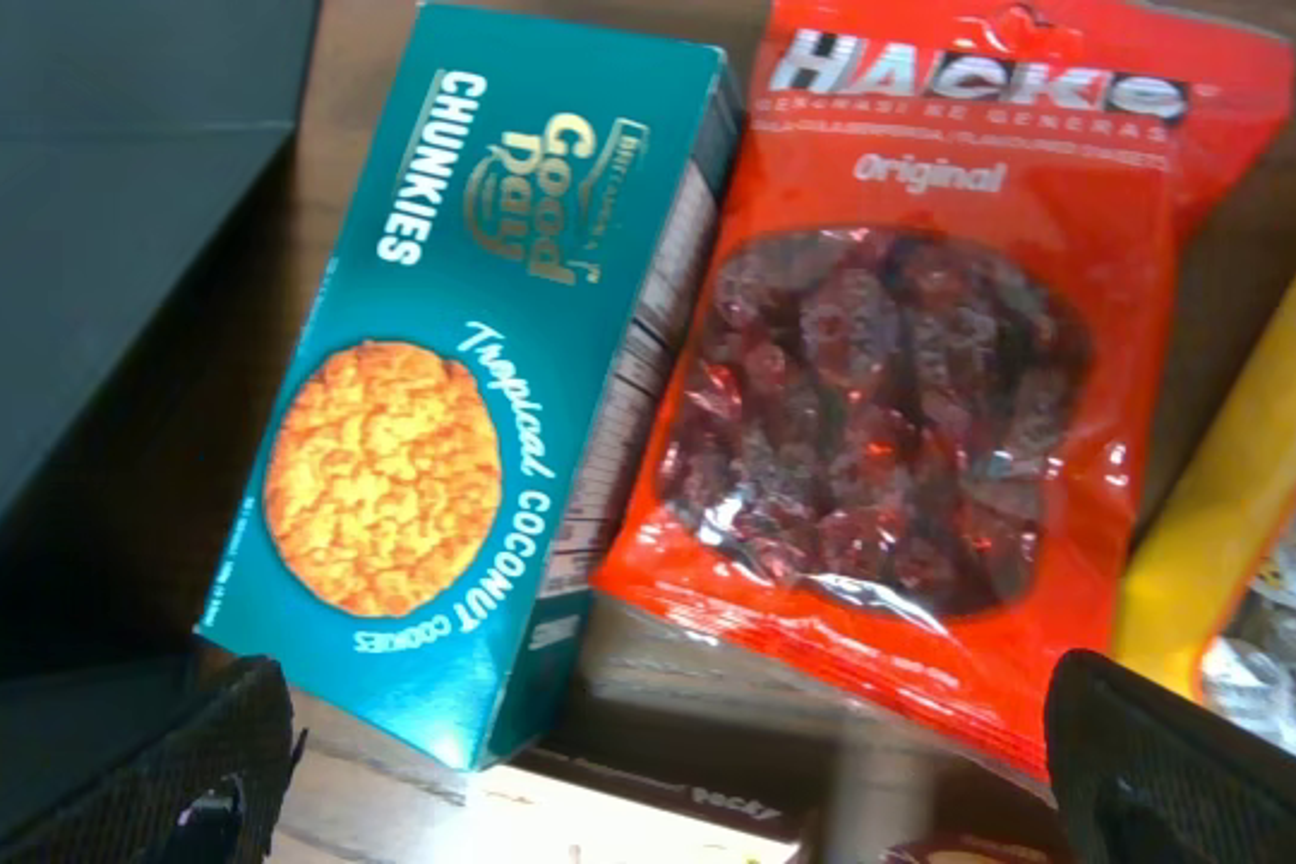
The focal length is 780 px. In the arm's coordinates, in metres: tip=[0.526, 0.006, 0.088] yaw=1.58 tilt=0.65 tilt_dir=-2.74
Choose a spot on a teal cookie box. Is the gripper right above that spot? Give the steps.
Teal cookie box: at (517, 262)
Spot straight below the gripper: (754, 649)
Gap right in the image ≈ -0.047 m
Gap up in the image ≈ 0.082 m
Image right, in the arm's axes = (cos(yaw), sin(yaw)) = (cos(1.58), sin(1.58)) = (-0.009, 1.000)
Image up, in the arm's axes = (-sin(yaw), cos(yaw)) = (-1.000, -0.009)
Move = gap right * image right + gap up * image up = -0.047 * (-0.009, 1.000) + 0.082 * (-1.000, -0.009) = (-0.082, -0.048) m
Target = tip + move = (0.526, 0.006) + (-0.082, -0.048) = (0.444, -0.042) m
Distance to move = sqrt((-0.082)^2 + (-0.048)^2) = 0.095 m
Lined up (within 0.02 m)? 0.095 >= 0.02, so no
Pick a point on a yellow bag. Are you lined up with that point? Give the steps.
Yellow bag: at (1275, 615)
Spot straight below the gripper: (754, 649)
Gap right in the image ≈ 0.093 m
Gap up in the image ≈ 0.009 m
Image right, in the arm's axes = (cos(yaw), sin(yaw)) = (cos(1.58), sin(1.58)) = (-0.009, 1.000)
Image up, in the arm's axes = (-sin(yaw), cos(yaw)) = (-1.000, -0.009)
Move = gap right * image right + gap up * image up = 0.093 * (-0.009, 1.000) + 0.009 * (-1.000, -0.009) = (-0.010, 0.093) m
Target = tip + move = (0.526, 0.006) + (-0.010, 0.093) = (0.516, 0.099) m
Distance to move = sqrt((-0.010)^2 + 0.093^2) = 0.094 m
Lined up (within 0.02 m)? 0.094 >= 0.02, so no
